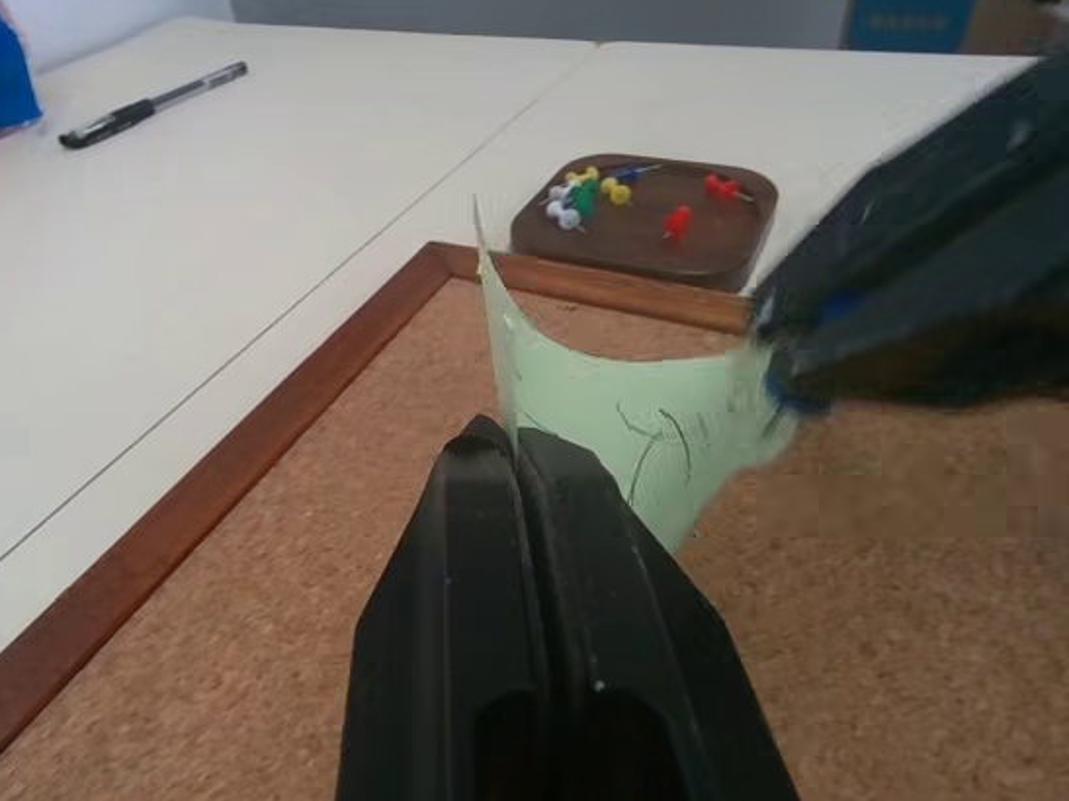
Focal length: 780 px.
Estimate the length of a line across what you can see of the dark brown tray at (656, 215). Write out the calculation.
Physical size ≈ 8.7 cm
Opposite edges: (535, 195), (764, 234)
Apparent size = √((764 - 535)² + (234 - 195)²) = 232 px
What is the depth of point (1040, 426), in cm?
18.4
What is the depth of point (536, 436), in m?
0.09
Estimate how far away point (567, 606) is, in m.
0.06
